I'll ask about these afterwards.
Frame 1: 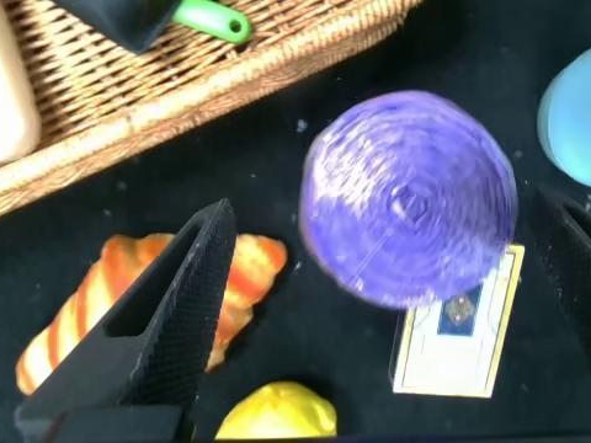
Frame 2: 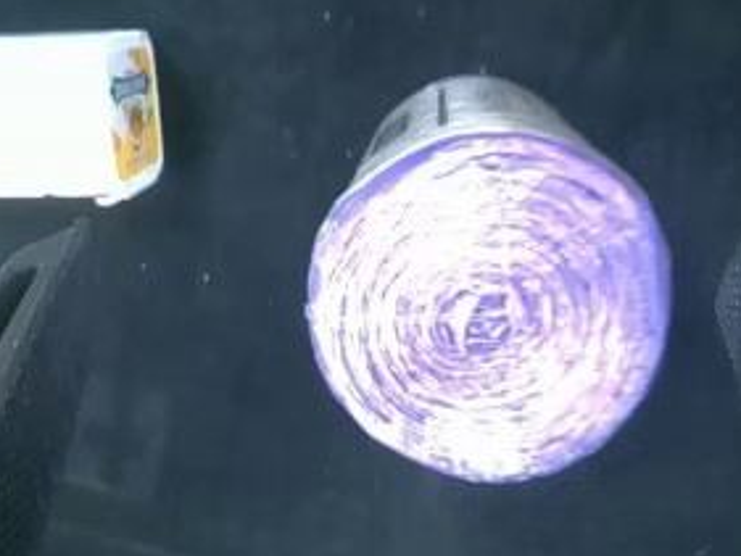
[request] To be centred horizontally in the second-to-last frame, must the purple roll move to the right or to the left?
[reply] left
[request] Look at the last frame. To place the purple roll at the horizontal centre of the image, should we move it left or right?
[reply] left
